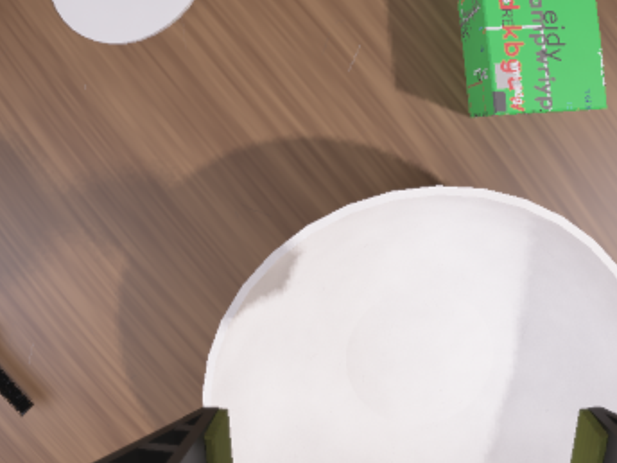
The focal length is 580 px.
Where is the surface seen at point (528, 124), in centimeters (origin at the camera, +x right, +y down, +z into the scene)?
(10.1, -5.0, 25.5)

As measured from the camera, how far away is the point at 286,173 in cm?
26.8

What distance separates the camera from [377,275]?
10.44 inches

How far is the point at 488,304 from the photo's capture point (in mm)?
265

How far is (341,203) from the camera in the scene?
268 millimetres

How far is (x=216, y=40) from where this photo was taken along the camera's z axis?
0.26 m

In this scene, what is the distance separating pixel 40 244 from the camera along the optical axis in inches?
11.16

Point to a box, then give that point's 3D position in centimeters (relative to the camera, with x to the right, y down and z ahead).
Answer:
[528,11], at (8.2, -8.4, 20.0)

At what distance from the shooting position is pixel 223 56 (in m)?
0.26

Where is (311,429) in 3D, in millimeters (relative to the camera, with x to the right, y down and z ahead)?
(0, 96, 271)

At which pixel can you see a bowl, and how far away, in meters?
(424, 361), 0.274 meters

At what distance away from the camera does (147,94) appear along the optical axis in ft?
0.87
